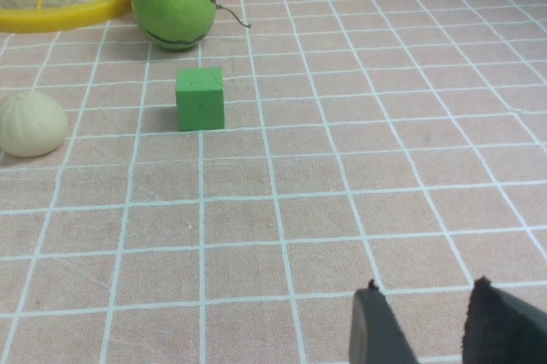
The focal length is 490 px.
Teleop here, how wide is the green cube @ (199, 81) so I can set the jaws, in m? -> 0.035 meters
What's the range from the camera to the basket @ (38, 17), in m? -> 0.509 meters
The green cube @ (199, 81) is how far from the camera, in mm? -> 371 millimeters
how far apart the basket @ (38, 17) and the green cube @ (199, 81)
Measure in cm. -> 24.2 centimeters
